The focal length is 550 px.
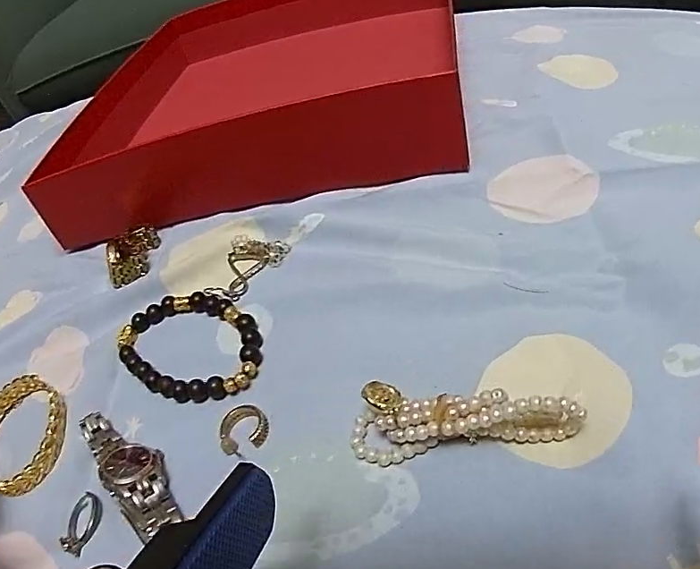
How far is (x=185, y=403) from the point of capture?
0.197m

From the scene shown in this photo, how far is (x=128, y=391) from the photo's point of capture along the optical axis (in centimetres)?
21.0

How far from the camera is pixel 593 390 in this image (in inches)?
5.95

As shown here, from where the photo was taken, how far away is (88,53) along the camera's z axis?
1.007 m

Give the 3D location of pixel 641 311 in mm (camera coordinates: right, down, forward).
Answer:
(96, 9, 164)

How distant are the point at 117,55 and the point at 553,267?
42.76 inches

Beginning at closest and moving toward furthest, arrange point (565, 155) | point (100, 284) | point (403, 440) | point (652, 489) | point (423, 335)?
point (652, 489) < point (403, 440) < point (423, 335) < point (565, 155) < point (100, 284)

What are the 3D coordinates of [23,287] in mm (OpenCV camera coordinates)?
(-202, 0, 294)

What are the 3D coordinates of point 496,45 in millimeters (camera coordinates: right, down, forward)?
(88, -157, 326)

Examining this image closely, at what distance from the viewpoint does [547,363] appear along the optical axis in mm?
162

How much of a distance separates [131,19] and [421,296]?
1054 millimetres

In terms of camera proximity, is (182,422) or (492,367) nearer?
(492,367)

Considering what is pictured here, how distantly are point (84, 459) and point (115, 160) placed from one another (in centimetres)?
13.7

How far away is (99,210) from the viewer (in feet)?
0.900

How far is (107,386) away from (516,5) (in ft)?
2.760

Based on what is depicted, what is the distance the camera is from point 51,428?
0.209m

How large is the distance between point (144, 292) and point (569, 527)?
205 mm

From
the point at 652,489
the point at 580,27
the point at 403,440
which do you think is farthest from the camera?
the point at 580,27

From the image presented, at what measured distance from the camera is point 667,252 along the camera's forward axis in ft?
0.582

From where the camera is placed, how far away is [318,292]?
0.703 ft

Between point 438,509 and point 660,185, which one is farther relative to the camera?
point 660,185

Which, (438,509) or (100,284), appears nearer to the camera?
(438,509)

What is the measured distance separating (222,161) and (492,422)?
0.169 metres
